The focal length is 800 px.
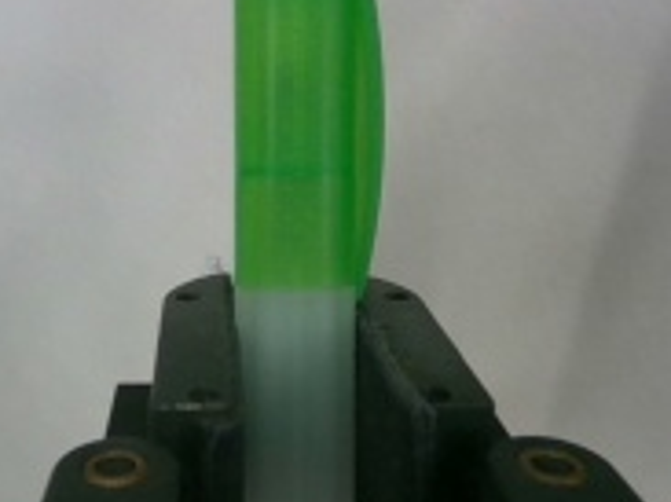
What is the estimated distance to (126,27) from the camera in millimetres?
206

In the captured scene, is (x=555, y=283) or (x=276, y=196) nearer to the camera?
(x=276, y=196)

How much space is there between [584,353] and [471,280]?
3.1 cm

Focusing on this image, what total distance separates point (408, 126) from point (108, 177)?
3.10 inches

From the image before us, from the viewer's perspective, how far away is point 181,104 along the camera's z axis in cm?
20.1

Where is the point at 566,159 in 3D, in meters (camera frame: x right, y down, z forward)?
(0.059, -0.024, 0.219)

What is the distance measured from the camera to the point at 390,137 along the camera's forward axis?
210 mm

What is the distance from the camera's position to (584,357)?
0.20 m

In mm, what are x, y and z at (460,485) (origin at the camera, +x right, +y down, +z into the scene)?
(12, 22, 77)

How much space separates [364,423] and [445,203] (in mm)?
122

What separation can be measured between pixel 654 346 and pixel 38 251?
0.15 metres

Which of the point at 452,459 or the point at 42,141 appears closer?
the point at 452,459

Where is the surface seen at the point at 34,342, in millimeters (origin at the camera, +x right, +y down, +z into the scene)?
(-67, 20, 169)

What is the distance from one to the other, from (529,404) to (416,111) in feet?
0.26

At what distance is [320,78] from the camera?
0.10m

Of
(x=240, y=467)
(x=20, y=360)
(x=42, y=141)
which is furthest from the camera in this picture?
(x=42, y=141)

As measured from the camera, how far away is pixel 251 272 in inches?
3.75

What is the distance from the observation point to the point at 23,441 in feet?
0.53

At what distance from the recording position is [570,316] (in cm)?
20.1

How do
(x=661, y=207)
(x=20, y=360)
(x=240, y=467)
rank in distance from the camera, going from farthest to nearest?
(x=661, y=207) → (x=20, y=360) → (x=240, y=467)

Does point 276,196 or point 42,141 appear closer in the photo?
point 276,196

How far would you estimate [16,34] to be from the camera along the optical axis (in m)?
0.20

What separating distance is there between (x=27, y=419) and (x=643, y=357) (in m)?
0.14
